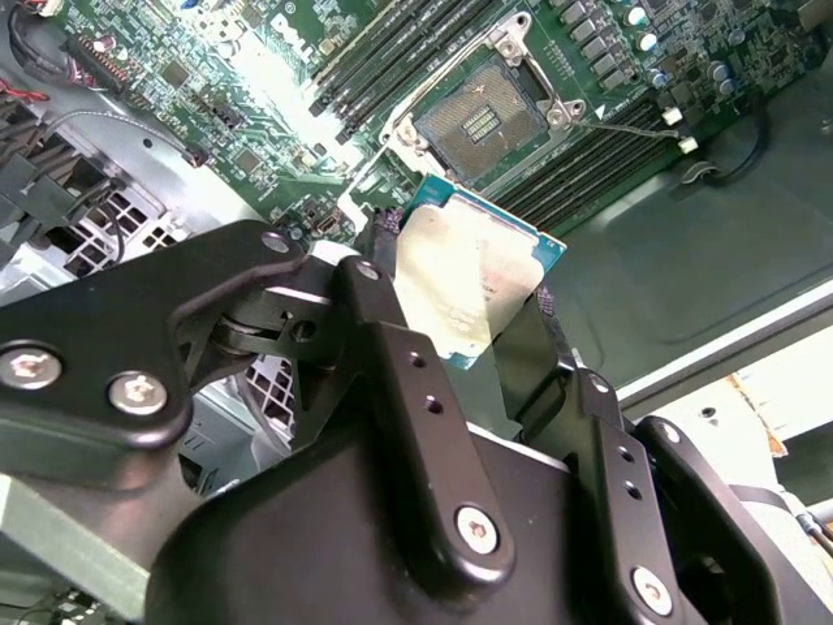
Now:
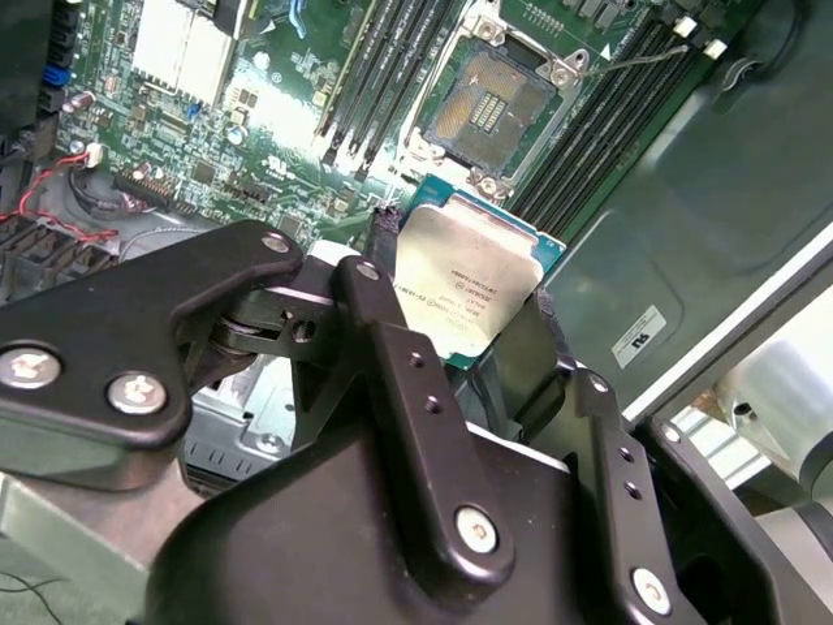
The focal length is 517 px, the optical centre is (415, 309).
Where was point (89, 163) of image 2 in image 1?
[42, 10]
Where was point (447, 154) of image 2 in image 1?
[429, 148]
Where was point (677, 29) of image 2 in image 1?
[665, 115]
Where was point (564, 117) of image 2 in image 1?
[545, 155]
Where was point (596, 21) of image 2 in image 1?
[602, 81]
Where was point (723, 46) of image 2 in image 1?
[695, 144]
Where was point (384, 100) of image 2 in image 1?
[389, 74]
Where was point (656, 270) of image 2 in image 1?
[586, 318]
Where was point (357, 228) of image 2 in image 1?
[318, 188]
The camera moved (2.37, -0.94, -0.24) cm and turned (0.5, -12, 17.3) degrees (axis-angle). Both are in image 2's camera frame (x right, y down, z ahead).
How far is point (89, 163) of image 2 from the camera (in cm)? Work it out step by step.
In image 1: (42, 10)
Lens distortion: small
Corrected for the turn = (42, 10) rotated by (-0.5, 12, -17.3) degrees = (128, 146)
Parallax in x = 128 − 89 = 39 px
Pixels from centre = 128 − 415 = -287 px
Depth = (focal length × move right − pixels from centre × move ahead) / parallax = (517 × 2.37 − (-287) × (-0.24)) / 39 = (1225.29 − 68.88) / 39 = 1156.41 / 39 = 29.7 cm
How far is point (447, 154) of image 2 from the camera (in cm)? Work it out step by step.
In image 1: (429, 148)
Lens distortion: small
Corrected for the turn = (429, 148) rotated by (-0.5, 12, -17.3) degrees = (488, 137)
Parallax in x = 488 − 447 = 41 px
Pixels from centre = 488 − 415 = 73 px
Depth = (focal length × move right − pixels from centre × move ahead) / parallax = (517 × 2.37 − 73 × (-0.24)) / 41 = (1225.29 − (-17.52)) / 41 = 1242.81 / 41 = 30.3 cm
